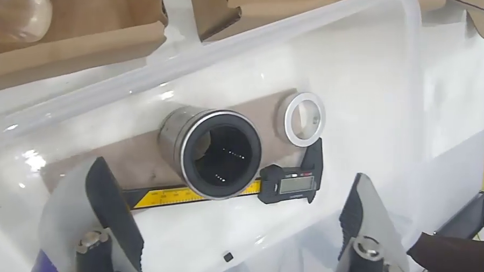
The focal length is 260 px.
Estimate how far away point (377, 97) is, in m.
0.296
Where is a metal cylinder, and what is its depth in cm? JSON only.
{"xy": [212, 148], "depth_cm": 20.3}
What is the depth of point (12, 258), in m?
0.171
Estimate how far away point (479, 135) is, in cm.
187.7
